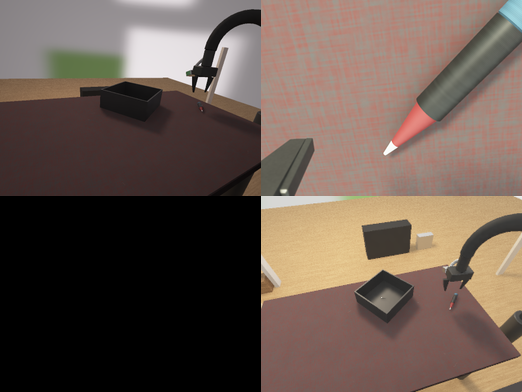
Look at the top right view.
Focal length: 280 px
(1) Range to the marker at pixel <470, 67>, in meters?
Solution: 0.140 m
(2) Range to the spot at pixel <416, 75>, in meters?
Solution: 0.162 m
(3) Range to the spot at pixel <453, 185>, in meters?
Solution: 0.200 m
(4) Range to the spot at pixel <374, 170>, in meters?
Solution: 0.195 m
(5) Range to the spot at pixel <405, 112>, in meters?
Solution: 0.174 m
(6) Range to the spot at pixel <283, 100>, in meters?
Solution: 0.172 m
